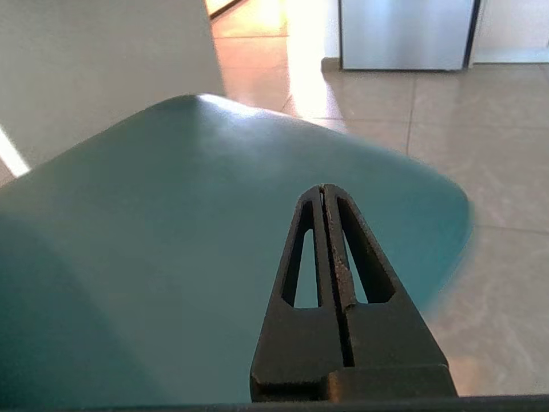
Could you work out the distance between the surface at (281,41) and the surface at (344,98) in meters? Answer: That's roughly 0.96 m.
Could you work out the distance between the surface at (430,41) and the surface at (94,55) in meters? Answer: That's roughly 1.60 m.
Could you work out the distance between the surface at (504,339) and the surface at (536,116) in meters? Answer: That's roughly 1.02 m.
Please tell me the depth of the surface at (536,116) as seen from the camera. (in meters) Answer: Close to 1.37 m.
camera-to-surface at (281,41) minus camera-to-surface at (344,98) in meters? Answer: It's 0.71 m farther away.
